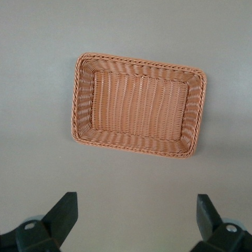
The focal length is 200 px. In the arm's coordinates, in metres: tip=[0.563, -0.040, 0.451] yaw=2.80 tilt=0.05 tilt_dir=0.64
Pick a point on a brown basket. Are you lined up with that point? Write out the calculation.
Brown basket: pixel (138, 60)
Spot straight below the gripper: (150, 130)
Offset right in the image ≈ -0.026 m
Offset up in the image ≈ 0.190 m
Image right, in the arm's axes = (cos(yaw), sin(yaw)) = (cos(2.80), sin(2.80)) = (-0.942, 0.335)
Image up, in the arm's axes = (-sin(yaw), cos(yaw)) = (-0.335, -0.942)
Move = offset right × image right + offset up × image up = -0.026 × (-0.942, 0.335) + 0.190 × (-0.335, -0.942) = (-0.039, -0.188) m
New position = tip + move = (0.563, -0.040) + (-0.039, -0.188) = (0.524, -0.228) m
Length of the move = √((-0.039)² + (-0.188)²) = 0.192 m
Lined up (within 0.02 m)? 0.192 ≥ 0.02, so no
